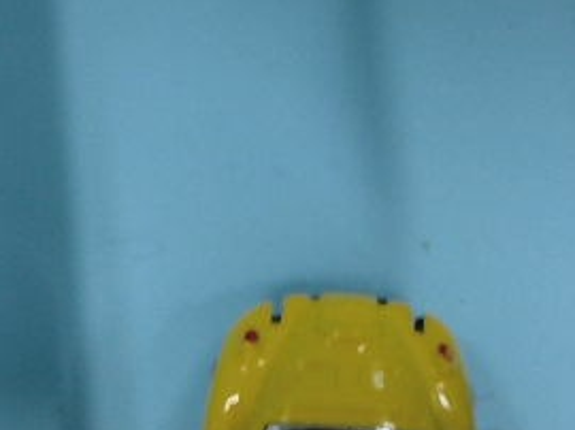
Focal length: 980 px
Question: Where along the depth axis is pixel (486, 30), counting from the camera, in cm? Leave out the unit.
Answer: 17.9

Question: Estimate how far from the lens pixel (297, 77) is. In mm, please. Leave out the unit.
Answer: 180

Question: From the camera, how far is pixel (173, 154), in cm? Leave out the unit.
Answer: 18.2

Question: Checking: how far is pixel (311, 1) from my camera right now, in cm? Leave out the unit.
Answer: 17.8

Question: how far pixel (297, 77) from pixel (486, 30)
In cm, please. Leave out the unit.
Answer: 3.6

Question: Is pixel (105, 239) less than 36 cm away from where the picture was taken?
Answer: Yes.

